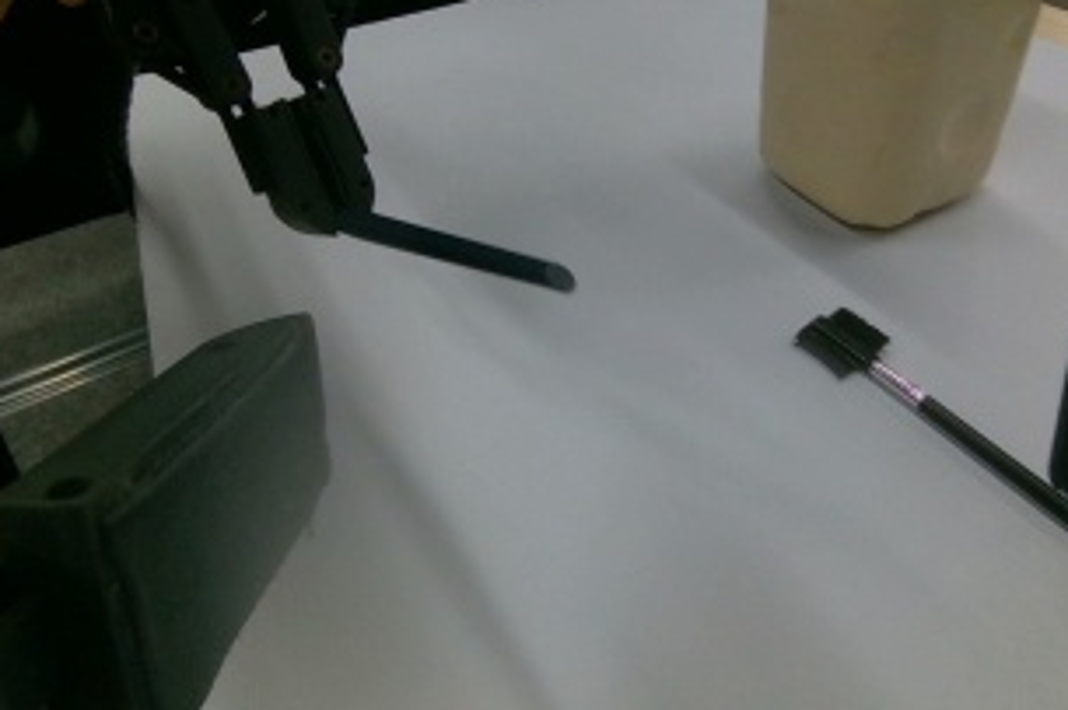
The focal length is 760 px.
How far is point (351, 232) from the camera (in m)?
0.218
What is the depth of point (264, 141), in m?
0.202
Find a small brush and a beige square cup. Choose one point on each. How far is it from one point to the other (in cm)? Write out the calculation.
Small brush: pixel (845, 341), depth: about 26.9 cm
Beige square cup: pixel (901, 43), depth: about 26.0 cm
Gap across the image: about 10.4 cm
Depth gap = 26.9 - 26.0 = 0.9 cm
Distance = sqrt(gap across the image^2 + depth gap^2) = sqrt(10.4^2 + 0.9^2) = 10.4 cm
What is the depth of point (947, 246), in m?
0.311
